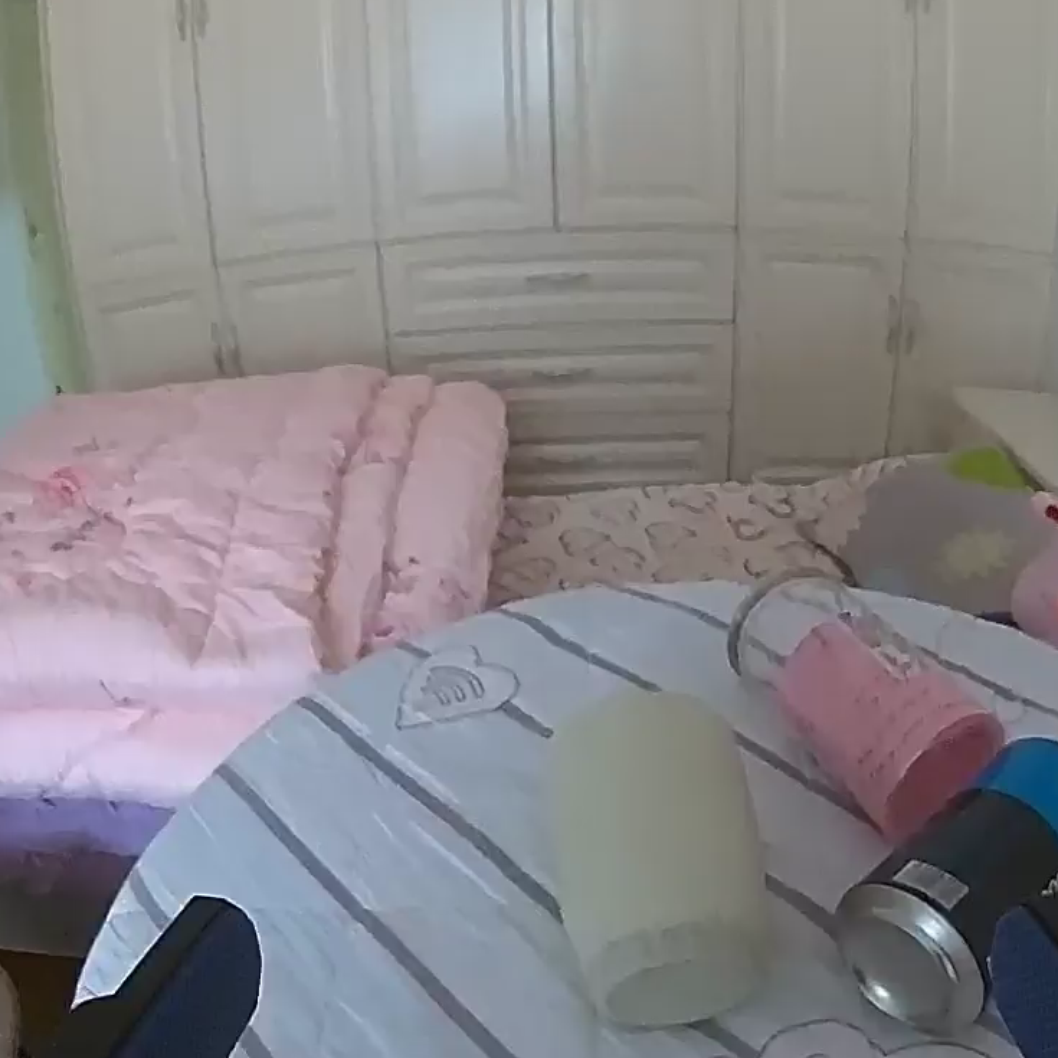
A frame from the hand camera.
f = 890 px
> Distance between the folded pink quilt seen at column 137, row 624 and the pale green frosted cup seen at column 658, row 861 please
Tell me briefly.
Looks like 71.8 cm.
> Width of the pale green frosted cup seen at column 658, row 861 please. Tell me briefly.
Best guess: 7.2 cm.
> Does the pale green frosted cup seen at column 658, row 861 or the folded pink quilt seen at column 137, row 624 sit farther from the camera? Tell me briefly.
The folded pink quilt is further.
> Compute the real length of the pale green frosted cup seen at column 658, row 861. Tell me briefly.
11.9 cm or so.
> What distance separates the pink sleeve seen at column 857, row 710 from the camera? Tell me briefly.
35.3 cm.
